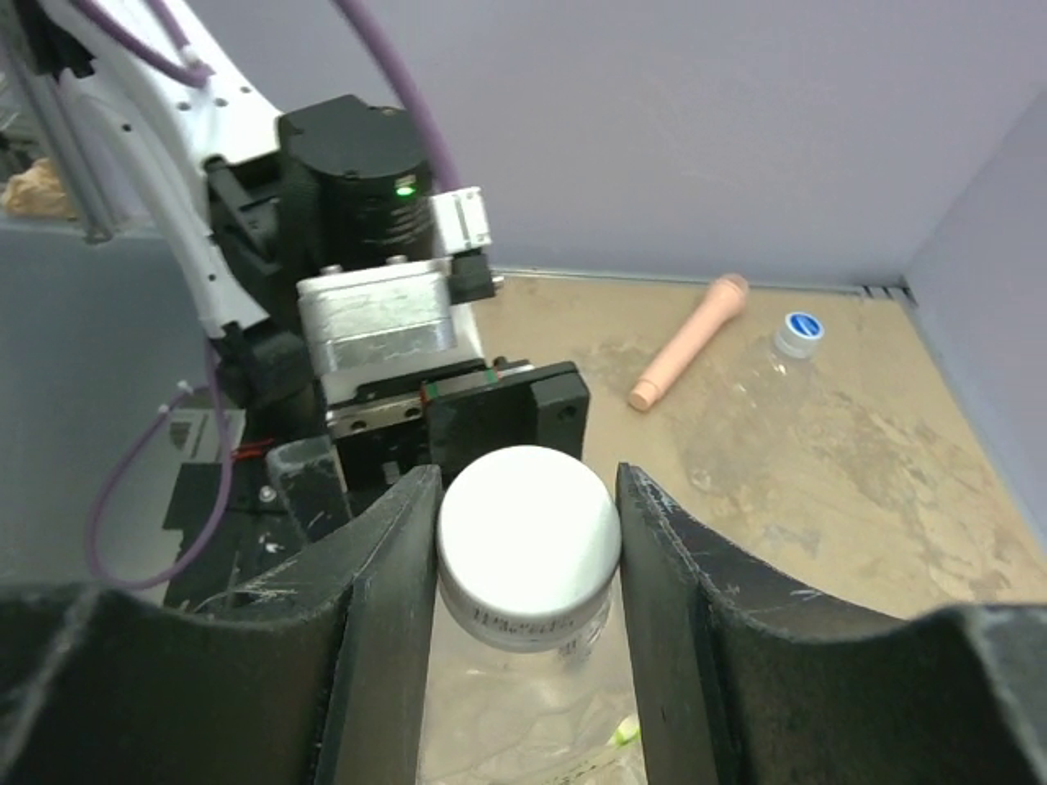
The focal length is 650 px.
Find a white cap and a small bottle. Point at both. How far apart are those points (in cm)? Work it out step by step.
White cap: at (529, 530), depth ≈ 13.4 cm
Small bottle: at (728, 426), depth ≈ 68.8 cm
Offset across the image ≈ 20.7 cm
Depth offset = 68.8 - 13.4 = 55.4 cm
Straight-line distance = sqrt(offset across the image^2 + depth offset^2) = sqrt(20.7^2 + 55.4^2) = 59.1 cm
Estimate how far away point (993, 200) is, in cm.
75.8
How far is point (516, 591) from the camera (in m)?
0.13
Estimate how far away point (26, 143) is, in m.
0.92
